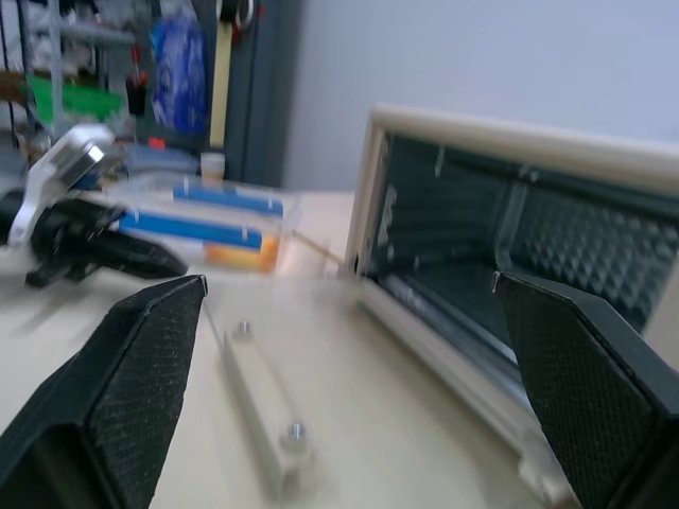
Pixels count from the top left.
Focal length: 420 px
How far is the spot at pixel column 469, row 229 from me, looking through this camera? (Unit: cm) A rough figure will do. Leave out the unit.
46
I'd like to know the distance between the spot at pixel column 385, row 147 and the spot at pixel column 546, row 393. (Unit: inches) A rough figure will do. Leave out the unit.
12
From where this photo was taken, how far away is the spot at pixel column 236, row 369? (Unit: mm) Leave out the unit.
296
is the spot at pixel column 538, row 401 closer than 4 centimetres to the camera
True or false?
False
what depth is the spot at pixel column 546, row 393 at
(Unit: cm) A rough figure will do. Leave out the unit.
8
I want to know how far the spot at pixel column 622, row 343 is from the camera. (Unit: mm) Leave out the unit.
63
